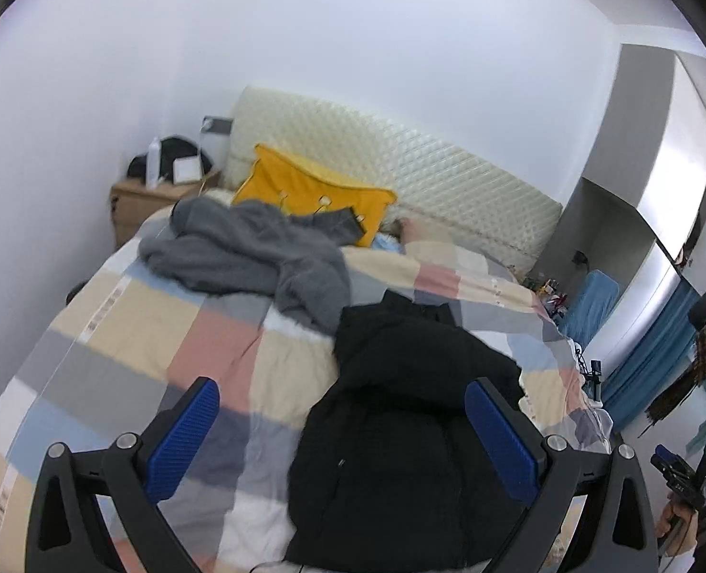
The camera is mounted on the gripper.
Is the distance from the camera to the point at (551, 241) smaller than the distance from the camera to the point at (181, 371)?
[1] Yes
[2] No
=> [2]
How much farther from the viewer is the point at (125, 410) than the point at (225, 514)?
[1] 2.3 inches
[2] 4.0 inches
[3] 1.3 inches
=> [1]
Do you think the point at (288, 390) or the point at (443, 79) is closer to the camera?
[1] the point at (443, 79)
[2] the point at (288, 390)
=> [2]
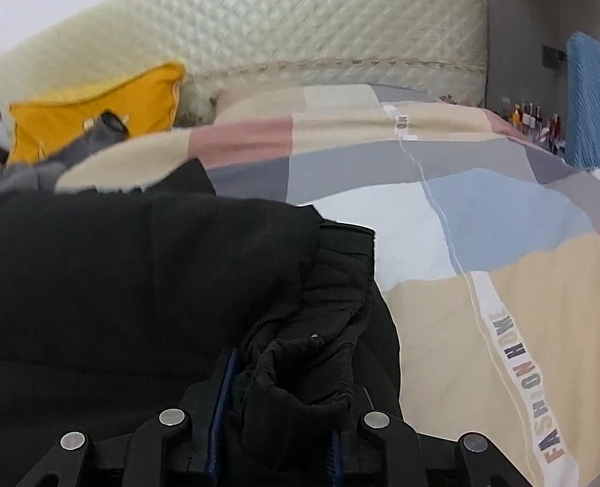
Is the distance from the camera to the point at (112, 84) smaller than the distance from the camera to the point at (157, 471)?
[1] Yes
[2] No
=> [2]
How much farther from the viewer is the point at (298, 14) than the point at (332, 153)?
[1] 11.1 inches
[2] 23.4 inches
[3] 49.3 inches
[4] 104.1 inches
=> [1]
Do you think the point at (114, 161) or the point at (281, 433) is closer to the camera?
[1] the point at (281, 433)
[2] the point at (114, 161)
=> [1]
